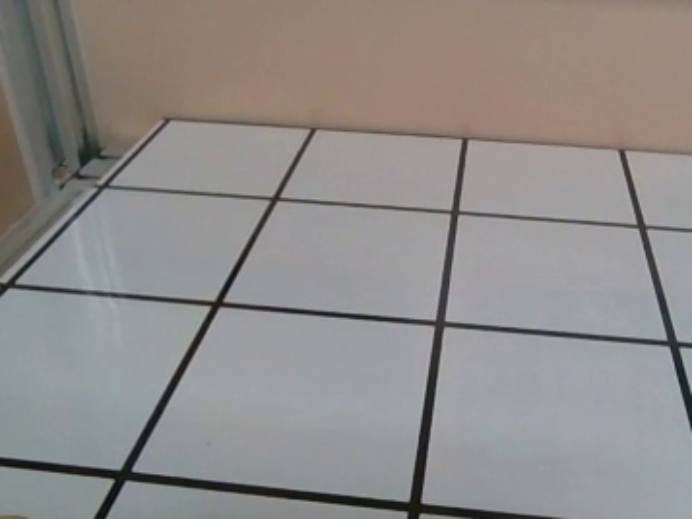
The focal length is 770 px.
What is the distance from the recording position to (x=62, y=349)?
32.5 centimetres

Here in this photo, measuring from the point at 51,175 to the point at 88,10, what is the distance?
0.108 m

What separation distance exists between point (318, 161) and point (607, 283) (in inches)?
7.70

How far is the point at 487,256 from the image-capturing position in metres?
0.377

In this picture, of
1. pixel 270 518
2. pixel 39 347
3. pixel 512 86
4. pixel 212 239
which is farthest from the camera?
pixel 512 86

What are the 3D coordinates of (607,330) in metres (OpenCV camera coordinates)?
(0.114, 0.031, 0.323)

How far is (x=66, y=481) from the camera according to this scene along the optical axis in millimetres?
264

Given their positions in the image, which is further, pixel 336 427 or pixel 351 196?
pixel 351 196

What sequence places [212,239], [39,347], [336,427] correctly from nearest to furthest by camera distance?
[336,427] → [39,347] → [212,239]

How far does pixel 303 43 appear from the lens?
48.6 centimetres

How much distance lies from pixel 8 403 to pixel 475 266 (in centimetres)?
20.9

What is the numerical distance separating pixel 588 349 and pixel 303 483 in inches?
5.22

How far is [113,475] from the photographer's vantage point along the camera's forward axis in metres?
0.266

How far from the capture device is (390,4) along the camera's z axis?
1.518 feet

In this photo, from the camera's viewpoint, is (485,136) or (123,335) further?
(485,136)

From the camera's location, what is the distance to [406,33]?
0.470 meters

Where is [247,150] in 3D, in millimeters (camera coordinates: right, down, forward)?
(-60, -68, 486)

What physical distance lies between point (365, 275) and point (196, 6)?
0.229 metres

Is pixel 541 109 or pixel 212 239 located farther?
pixel 541 109

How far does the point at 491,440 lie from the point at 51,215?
29.4cm

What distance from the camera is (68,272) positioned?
0.375 meters

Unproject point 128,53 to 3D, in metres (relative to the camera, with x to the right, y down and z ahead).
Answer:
(-0.139, -0.133, 0.512)

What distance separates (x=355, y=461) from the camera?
26.6cm
